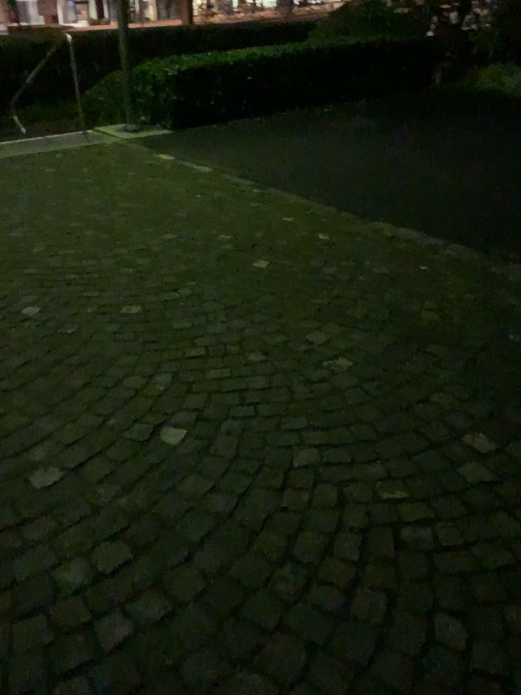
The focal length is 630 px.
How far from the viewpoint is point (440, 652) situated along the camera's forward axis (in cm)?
142

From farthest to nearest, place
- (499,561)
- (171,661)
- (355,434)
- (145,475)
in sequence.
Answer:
(355,434)
(145,475)
(499,561)
(171,661)

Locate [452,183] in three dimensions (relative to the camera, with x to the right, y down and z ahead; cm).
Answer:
(144, -123, 472)

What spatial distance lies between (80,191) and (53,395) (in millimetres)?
2853

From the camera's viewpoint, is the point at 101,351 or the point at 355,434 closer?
the point at 355,434

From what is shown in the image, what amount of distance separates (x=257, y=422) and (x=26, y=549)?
0.83 meters

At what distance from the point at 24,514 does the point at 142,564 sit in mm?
411

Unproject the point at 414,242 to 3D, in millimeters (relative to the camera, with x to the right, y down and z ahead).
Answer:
(900, -617, 3690)

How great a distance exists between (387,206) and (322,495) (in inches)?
113

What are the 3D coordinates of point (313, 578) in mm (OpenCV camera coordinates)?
(134, 582, 1596)

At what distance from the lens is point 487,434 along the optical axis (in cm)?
208

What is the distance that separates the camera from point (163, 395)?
91.4 inches

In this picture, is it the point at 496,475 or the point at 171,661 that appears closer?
the point at 171,661

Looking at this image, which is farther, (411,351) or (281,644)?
(411,351)

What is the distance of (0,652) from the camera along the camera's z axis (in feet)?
4.67

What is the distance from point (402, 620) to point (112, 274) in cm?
238

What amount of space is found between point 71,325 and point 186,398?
0.84m

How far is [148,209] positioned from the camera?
4321mm

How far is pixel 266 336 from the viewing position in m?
2.70

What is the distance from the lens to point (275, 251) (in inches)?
141

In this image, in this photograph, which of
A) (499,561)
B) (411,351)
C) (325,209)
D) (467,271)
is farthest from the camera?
(325,209)

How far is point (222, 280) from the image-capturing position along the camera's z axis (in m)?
3.23

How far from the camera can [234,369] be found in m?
2.47
